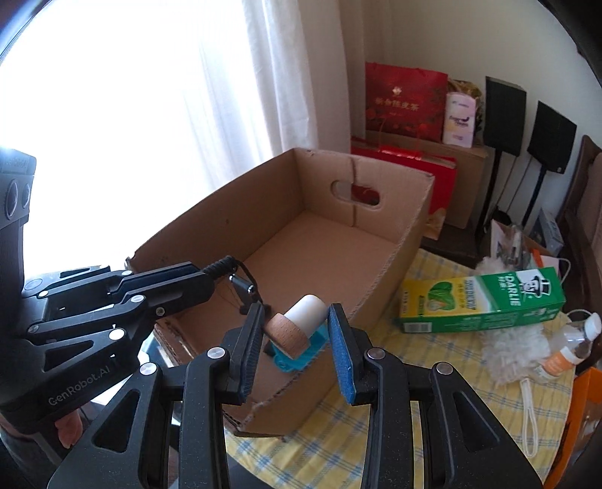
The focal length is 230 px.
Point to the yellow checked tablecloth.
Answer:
[433, 361]

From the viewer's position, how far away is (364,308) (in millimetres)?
158

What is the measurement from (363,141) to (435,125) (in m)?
0.22

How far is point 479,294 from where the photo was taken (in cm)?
20.5

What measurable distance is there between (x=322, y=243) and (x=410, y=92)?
47.7 cm

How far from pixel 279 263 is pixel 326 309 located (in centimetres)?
26.8

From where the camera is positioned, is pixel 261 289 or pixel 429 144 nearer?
pixel 261 289

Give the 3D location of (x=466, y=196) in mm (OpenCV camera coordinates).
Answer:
(515, -160, 544)

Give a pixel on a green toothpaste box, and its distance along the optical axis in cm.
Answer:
(485,301), 19.4 cm

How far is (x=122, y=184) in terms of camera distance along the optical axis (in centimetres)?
29.0

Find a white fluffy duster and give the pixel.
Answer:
(512, 350)

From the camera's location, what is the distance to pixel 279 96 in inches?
12.78

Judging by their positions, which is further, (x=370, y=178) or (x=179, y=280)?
(x=370, y=178)

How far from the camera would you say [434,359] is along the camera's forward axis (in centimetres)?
22.8

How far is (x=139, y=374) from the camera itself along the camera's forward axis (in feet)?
0.19

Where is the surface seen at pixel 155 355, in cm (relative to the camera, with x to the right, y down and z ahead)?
(-30.8, 23.4, 40.9)

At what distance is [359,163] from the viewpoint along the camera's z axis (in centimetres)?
32.6

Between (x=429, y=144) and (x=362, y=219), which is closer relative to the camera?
(x=362, y=219)

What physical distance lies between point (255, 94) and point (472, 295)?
47.4cm

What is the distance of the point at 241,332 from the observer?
3.62 inches
